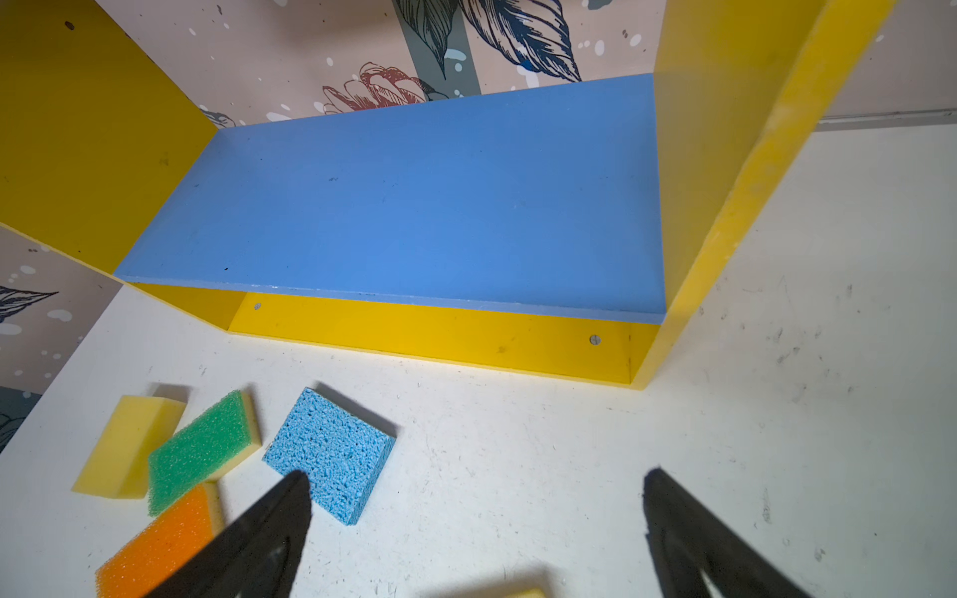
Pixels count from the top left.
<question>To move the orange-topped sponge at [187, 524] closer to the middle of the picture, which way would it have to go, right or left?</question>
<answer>right</answer>
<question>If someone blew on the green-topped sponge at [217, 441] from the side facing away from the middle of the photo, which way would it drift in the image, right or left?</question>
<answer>right</answer>
